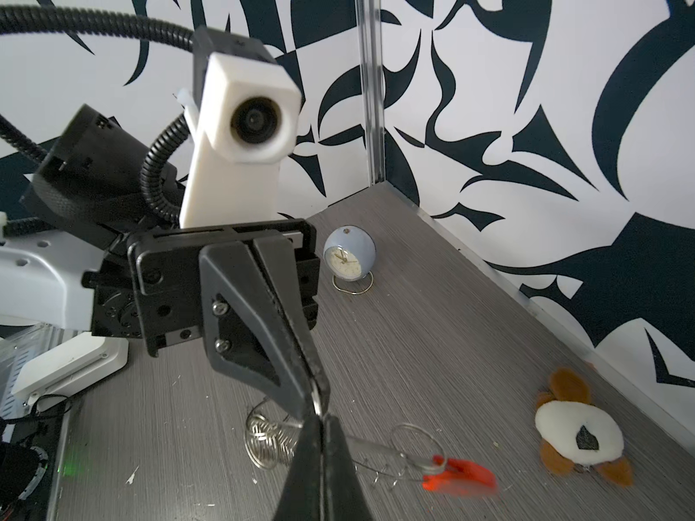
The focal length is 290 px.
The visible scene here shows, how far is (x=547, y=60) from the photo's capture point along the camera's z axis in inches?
13.65

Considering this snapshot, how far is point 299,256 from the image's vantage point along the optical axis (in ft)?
0.606

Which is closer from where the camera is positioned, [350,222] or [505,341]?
[505,341]

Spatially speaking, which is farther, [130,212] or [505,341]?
[505,341]

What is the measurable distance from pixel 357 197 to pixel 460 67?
31.8cm

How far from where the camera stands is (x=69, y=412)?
44.7 centimetres

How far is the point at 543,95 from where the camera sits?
1.199 ft

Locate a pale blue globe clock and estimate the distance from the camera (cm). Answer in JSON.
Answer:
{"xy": [349, 255], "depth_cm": 47.9}

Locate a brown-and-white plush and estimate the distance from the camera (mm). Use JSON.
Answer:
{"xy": [579, 435], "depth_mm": 327}

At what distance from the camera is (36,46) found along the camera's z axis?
0.370 meters

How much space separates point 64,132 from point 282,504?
203mm

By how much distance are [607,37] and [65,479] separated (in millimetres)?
817

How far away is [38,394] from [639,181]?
85.5 cm

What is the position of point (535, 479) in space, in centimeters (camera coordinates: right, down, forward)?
(20.7, 22.7, 33.5)

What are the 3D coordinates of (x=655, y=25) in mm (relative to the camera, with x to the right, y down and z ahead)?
(258, -185, 268)

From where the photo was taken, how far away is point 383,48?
1.887 ft

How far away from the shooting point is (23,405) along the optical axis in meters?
0.451

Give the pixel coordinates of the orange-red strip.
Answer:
(460, 481)

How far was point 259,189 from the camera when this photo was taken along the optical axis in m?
0.147

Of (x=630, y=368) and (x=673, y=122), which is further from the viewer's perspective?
(x=630, y=368)
